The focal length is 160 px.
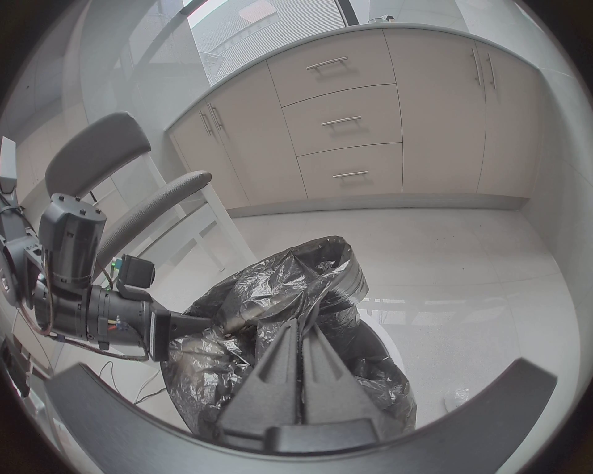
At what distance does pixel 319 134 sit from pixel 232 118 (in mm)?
428

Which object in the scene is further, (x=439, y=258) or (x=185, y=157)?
(x=185, y=157)

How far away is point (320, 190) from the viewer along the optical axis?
75.7cm

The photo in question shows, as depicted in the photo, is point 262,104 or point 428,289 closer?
point 428,289

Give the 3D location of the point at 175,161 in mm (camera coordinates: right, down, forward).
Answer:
(-806, -506, 845)

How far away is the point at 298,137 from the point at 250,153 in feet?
0.874

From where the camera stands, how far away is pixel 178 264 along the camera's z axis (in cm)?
89.3

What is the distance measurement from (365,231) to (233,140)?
2.543 ft

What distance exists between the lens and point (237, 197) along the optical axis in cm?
94.6

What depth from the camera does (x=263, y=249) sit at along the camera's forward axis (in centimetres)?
77.6

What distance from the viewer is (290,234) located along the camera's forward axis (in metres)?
0.816

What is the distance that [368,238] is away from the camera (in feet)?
2.085

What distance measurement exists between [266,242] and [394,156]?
2.319ft

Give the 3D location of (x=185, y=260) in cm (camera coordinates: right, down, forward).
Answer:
(-71.9, 15.4, 89.9)

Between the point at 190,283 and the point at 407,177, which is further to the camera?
the point at 190,283

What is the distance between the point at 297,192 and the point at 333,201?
0.646ft

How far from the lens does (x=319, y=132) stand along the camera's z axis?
57.6cm

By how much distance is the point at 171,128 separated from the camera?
28.33 inches

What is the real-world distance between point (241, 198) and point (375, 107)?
0.835 metres

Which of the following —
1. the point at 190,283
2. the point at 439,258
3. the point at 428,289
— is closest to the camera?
the point at 428,289

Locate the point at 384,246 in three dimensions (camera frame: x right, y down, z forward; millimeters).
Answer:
(343, 36, 575)

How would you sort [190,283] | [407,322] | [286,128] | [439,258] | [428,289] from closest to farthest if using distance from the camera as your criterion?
[407,322], [428,289], [439,258], [286,128], [190,283]

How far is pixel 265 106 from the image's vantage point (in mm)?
556
